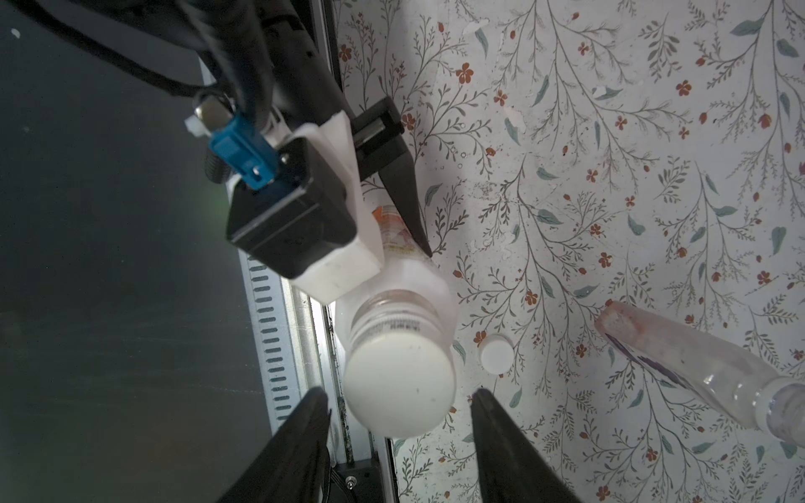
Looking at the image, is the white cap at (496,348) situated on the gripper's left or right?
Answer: Hmm, right.
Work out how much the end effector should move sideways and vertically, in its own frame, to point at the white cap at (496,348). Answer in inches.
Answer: The gripper should go 4.3 in right and 6.1 in down.
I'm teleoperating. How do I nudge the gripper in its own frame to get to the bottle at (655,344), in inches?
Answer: The hand-frame displacement from the fingertips to the bottle at (655,344) is 9.3 in right, 4.1 in down and 5.3 in forward.
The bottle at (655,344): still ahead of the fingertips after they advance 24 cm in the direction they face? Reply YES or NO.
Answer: NO
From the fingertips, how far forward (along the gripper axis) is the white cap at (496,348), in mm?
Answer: Approx. 179 mm.
